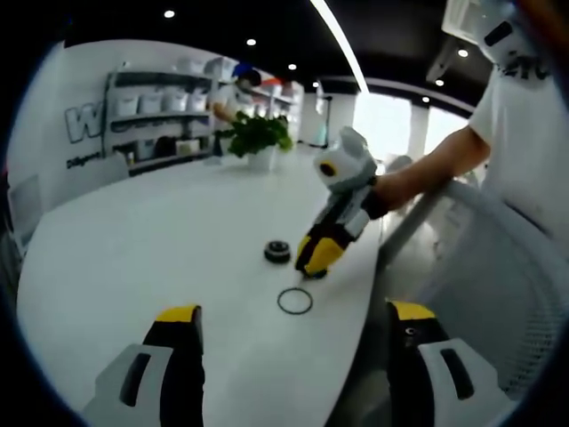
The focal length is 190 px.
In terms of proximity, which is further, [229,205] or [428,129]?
[428,129]

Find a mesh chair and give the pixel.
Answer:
[498, 268]

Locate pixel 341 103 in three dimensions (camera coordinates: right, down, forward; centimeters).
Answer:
(144.3, -323.7, 448.7)

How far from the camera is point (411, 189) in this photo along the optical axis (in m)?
0.256

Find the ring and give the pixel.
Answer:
[293,302]

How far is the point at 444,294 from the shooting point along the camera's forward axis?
0.468ft

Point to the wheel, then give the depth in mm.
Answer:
(277, 252), 288 mm

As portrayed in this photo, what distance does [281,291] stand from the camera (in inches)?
9.29

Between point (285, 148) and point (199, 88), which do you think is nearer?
point (285, 148)

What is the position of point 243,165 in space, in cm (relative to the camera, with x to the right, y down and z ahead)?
(-27.7, -31.2, 105.0)

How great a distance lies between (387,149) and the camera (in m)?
4.288

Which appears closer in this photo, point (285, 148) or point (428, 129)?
point (285, 148)

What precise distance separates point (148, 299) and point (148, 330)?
0.052 meters

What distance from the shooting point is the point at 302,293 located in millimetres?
237

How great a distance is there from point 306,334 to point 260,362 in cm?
5.9

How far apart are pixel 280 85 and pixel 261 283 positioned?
415.9 cm

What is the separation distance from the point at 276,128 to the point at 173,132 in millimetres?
2375

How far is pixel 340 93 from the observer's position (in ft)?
14.449

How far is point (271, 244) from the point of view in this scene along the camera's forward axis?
0.301m

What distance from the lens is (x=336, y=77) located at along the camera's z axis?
3.658m
